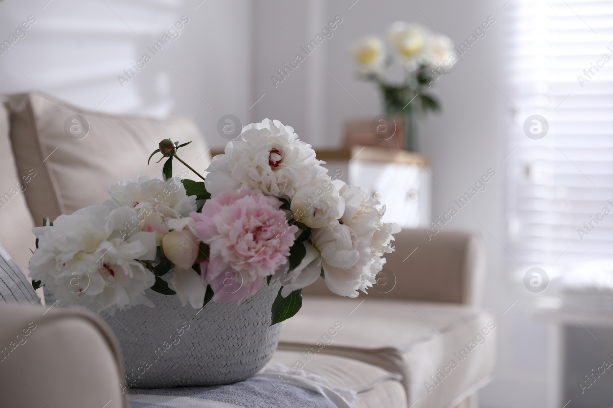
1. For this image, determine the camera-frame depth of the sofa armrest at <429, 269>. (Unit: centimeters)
Roughly 216.8 cm from the viewpoint.
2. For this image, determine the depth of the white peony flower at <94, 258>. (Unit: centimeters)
Roughly 99.8 cm from the viewpoint.
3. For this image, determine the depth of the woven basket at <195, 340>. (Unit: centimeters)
Roughly 112.6 cm from the viewpoint.
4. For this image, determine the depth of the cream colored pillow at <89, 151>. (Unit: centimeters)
Roughly 165.1 cm from the viewpoint.
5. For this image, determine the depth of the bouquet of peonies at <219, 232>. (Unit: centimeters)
Roughly 101.8 cm from the viewpoint.
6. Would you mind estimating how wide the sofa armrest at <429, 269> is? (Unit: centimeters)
Roughly 18.2 cm.
